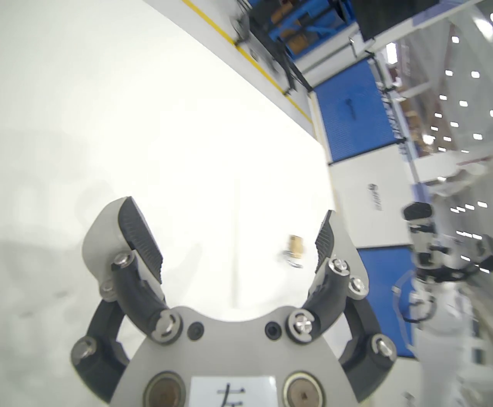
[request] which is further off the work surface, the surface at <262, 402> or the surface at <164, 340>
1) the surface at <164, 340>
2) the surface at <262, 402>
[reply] 2
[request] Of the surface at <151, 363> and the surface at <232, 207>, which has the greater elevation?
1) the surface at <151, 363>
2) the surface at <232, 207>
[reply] 1
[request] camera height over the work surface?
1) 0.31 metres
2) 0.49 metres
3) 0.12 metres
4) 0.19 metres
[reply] 4
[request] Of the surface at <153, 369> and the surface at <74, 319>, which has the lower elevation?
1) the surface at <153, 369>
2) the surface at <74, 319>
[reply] 2
